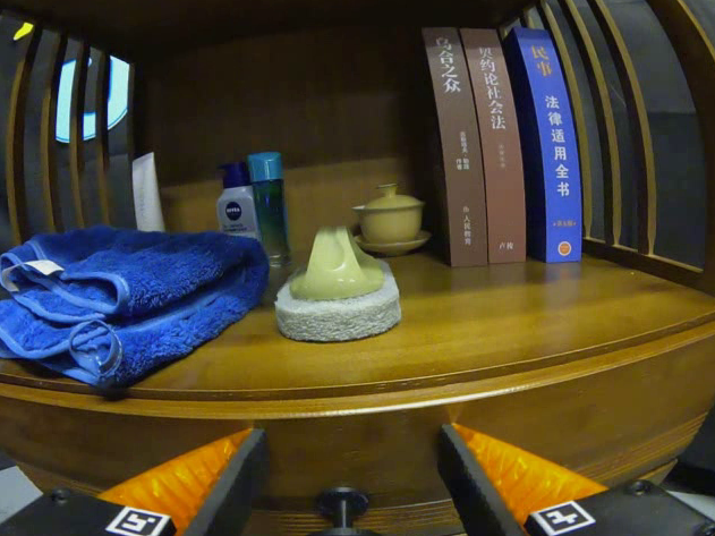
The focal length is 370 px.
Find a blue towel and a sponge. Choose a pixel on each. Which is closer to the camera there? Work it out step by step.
Blue towel: at (122, 295), depth ≈ 16.0 cm
Sponge: at (314, 320), depth ≈ 18.9 cm
Compare the depths: 16.0 < 18.9
Closer to the camera: blue towel
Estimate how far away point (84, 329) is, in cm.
13.8
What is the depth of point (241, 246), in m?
0.258
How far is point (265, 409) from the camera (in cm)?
13.7
